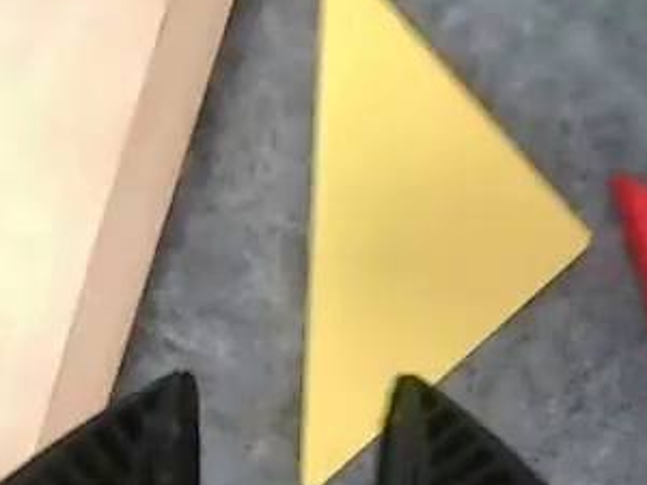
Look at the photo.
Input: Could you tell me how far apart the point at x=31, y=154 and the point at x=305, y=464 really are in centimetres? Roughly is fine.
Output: 8 centimetres
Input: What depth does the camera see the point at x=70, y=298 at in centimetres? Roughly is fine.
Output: 17 centimetres
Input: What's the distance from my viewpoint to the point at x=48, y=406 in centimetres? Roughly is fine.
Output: 18 centimetres
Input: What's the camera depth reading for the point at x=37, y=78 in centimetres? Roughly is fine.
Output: 16 centimetres
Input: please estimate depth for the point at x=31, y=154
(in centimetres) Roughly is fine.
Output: 17 centimetres
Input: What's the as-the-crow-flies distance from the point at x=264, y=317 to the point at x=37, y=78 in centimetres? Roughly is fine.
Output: 6 centimetres
